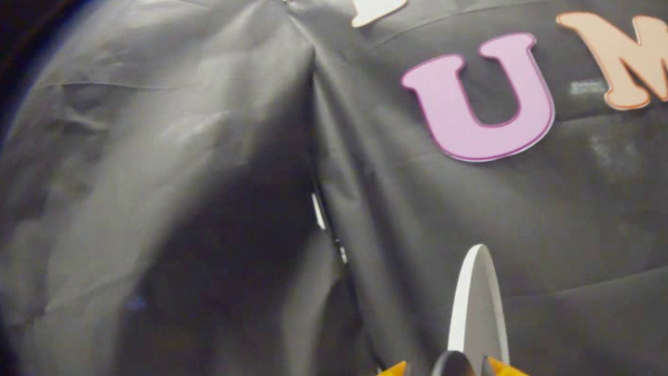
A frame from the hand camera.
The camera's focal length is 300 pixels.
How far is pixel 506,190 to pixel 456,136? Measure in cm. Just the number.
16.7

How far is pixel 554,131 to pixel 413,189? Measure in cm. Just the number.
32.0

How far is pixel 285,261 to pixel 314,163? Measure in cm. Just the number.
28.3

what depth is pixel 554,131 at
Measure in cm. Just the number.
46.5

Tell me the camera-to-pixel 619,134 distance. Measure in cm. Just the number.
38.5

